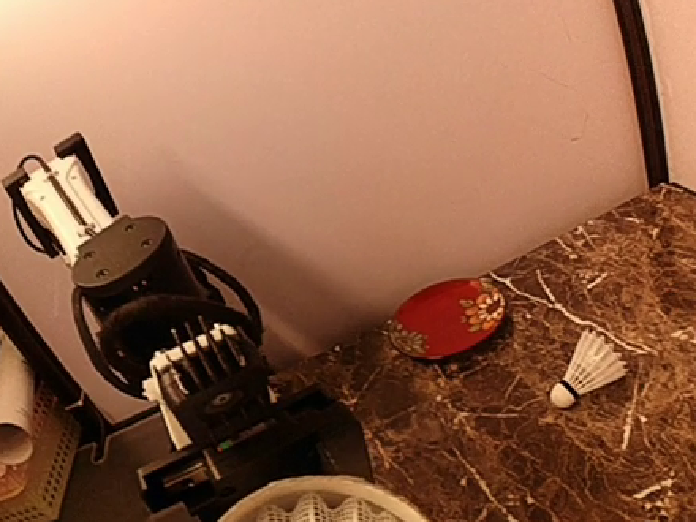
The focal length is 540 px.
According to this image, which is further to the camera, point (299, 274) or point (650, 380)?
point (299, 274)

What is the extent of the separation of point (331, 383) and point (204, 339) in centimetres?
53.9

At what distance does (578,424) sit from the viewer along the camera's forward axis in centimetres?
48.9

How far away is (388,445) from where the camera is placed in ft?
1.855

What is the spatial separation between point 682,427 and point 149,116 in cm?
68.1

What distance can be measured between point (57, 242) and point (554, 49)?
692 mm

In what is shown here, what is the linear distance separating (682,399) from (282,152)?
0.546 metres

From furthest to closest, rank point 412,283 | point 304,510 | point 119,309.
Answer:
point 412,283 > point 119,309 > point 304,510

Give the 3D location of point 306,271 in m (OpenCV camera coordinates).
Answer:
(-0.058, 0.014, 0.753)

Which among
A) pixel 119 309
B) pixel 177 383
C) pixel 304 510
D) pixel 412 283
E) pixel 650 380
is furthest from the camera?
pixel 412 283

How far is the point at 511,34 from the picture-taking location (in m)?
0.696

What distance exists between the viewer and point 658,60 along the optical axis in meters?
0.718

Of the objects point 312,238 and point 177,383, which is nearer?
point 177,383

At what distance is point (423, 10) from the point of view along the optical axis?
25.81 inches

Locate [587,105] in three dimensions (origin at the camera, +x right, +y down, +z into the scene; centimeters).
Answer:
(37.2, -24.6, 76.7)

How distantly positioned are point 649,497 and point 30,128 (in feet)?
2.558

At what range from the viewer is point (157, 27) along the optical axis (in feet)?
1.918

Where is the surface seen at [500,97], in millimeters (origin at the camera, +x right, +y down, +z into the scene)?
(216, -234, 728)

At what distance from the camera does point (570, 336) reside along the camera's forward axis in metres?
0.597

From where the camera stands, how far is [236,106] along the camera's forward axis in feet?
2.124

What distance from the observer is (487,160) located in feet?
2.498

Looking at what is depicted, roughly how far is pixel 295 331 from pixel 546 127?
1.586ft
